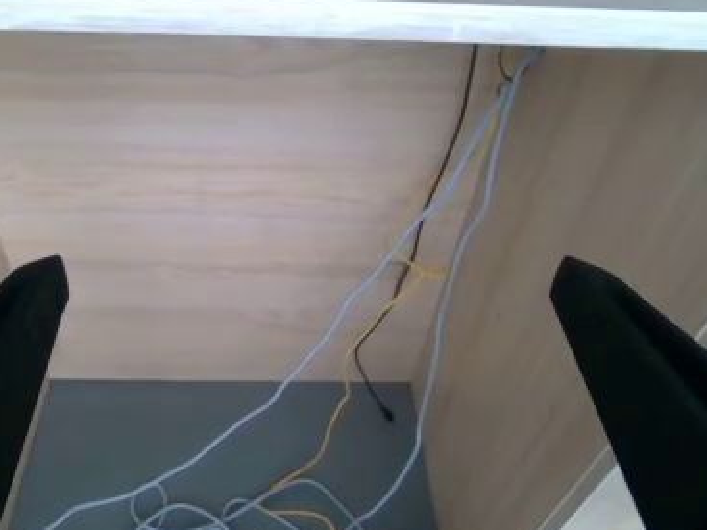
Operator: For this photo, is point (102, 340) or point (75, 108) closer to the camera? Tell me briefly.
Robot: I'd say point (75, 108).
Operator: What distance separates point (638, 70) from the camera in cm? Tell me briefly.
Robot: Roughly 67.2 cm from the viewpoint.
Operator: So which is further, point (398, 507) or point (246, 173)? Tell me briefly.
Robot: Point (398, 507), it's more distant.
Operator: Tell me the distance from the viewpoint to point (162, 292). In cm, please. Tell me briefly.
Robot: The camera is 113.5 cm from point (162, 292).
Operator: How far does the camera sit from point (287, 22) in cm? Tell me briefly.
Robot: 25.5 cm.
